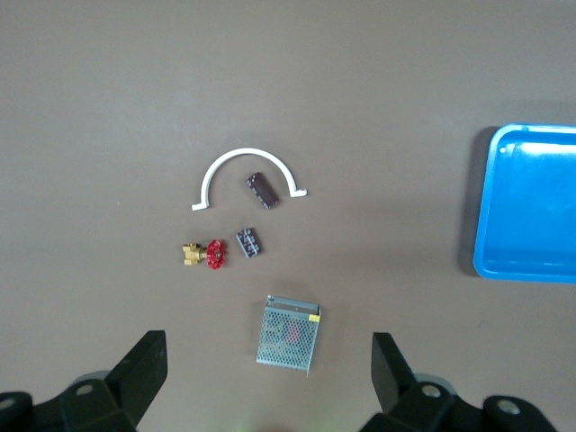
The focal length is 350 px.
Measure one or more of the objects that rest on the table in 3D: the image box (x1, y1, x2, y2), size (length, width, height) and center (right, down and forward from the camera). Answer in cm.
- black terminal block: [246, 172, 279, 210]; [6.2, 3.0, 2.8]; [-4.2, -4.5, 60.5] cm
- brass valve: [183, 239, 226, 270]; [7.2, 4.8, 4.5]; [-14.9, 6.6, 61.8] cm

